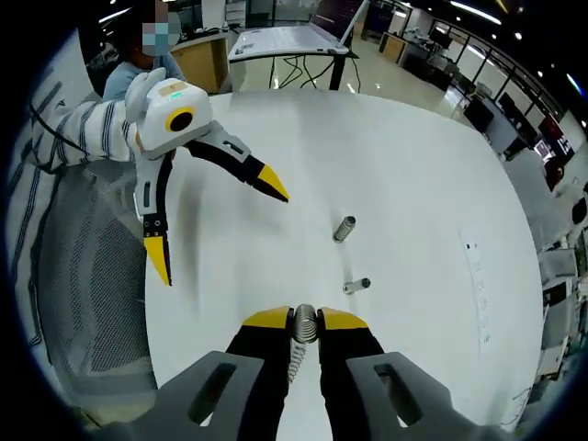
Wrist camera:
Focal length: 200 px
[request] As seen in the photo, which lies farther from the camera: the spot at pixel (412, 198) or the spot at pixel (256, 175)?
a: the spot at pixel (256, 175) b: the spot at pixel (412, 198)
[reply] b
[request] Do you think the spot at pixel (186, 128) or the spot at pixel (222, 310) is closer to the camera?
a: the spot at pixel (222, 310) b: the spot at pixel (186, 128)
[reply] b
[request] Need the farther of the spot at pixel (448, 219) and the spot at pixel (162, 166) from the camera.
a: the spot at pixel (162, 166) b: the spot at pixel (448, 219)
[reply] b
[request] I'd like the distance from the camera to the spot at pixel (425, 349).
a: 0.209m b: 0.109m
[reply] a
[request] how far away is the spot at pixel (162, 166) from the spot at pixel (222, 310)
a: 0.184m b: 0.387m c: 0.267m
[reply] a
[request] For the log: distance between the spot at pixel (425, 349) and the spot at pixel (186, 128)?
a: 1.221m b: 0.418m c: 2.085m d: 0.715m
[reply] b
